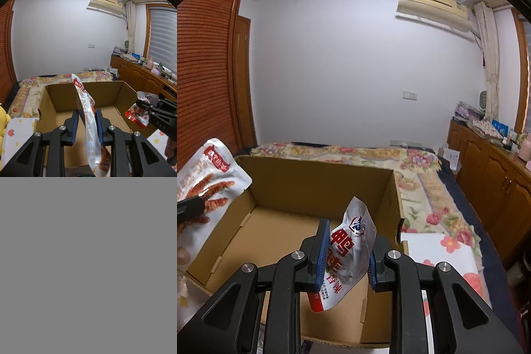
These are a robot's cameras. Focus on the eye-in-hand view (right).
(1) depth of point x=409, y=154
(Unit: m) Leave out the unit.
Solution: 1.205
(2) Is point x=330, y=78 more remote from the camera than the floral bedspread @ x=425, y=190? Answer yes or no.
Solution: Yes
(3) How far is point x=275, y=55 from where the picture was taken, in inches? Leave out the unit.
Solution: 55.9
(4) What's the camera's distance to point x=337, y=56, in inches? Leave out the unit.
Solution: 57.8
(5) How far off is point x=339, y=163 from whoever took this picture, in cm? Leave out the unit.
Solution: 25.9
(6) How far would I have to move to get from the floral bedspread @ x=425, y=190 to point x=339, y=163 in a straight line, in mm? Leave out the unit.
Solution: 750
